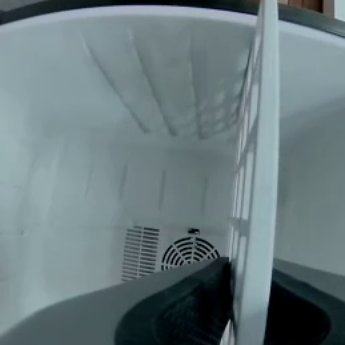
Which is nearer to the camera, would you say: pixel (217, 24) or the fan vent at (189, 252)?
Pixel (217, 24).

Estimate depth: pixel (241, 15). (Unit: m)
Around 0.092 metres.

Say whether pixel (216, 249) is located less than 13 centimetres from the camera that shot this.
No.

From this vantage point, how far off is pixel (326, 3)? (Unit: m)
Around 0.433 metres.

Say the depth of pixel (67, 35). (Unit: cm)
Around 12.8 centimetres.

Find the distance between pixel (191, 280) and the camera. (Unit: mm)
Around 86 millimetres.

